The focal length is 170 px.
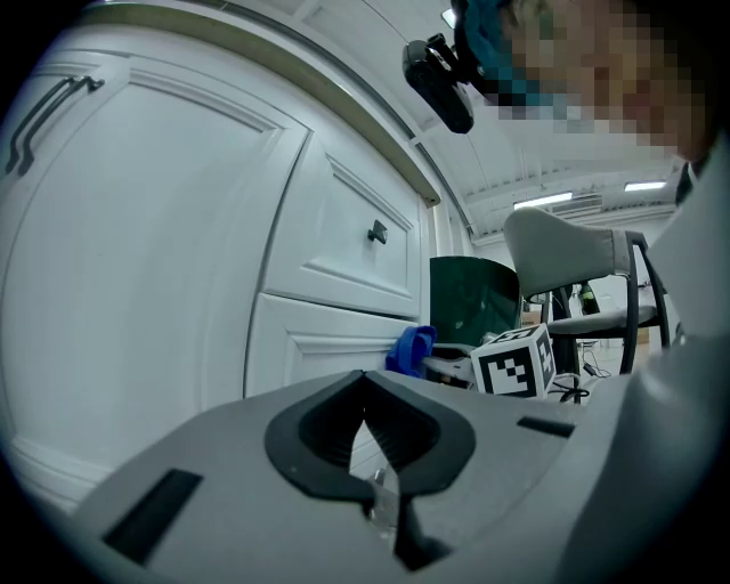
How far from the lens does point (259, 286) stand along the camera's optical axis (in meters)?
0.14

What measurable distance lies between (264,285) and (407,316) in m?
0.25

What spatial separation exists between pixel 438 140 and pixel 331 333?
2968mm

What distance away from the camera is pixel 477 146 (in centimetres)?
183.6

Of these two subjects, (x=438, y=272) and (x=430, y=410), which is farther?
(x=438, y=272)

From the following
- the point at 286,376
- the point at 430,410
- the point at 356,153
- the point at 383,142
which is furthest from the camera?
the point at 383,142

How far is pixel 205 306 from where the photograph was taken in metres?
0.10

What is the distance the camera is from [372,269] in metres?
0.26

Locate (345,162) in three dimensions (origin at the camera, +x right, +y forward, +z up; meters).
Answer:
(-0.028, 0.220, 0.188)

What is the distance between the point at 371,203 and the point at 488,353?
267 millimetres

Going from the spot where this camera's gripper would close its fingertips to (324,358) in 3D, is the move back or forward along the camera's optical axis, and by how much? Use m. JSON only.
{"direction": "forward", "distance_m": 0.070}

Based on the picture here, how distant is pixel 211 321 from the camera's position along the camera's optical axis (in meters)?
0.10

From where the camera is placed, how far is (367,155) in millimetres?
271

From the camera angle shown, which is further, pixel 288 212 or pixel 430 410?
pixel 288 212

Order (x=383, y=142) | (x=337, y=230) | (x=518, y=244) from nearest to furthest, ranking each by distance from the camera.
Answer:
(x=337, y=230) < (x=383, y=142) < (x=518, y=244)

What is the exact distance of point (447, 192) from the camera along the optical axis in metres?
2.84

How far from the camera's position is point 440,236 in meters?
2.65

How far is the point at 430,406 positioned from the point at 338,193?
246 mm

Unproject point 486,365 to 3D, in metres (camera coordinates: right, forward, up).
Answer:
(0.130, 0.150, -0.081)

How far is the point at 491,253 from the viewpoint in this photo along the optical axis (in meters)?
3.51

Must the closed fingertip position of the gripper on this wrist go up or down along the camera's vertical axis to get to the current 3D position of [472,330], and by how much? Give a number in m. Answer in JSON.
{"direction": "down", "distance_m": 0.116}

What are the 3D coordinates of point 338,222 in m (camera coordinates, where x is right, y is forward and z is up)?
(-0.034, 0.214, 0.086)

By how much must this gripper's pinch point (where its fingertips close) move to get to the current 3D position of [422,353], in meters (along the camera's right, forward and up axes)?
(0.077, 0.123, -0.040)

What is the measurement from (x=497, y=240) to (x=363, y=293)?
180.64 inches

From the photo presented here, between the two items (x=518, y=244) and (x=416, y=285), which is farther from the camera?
(x=518, y=244)

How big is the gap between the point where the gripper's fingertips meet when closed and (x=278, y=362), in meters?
0.09

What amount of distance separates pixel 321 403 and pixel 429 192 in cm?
50.1
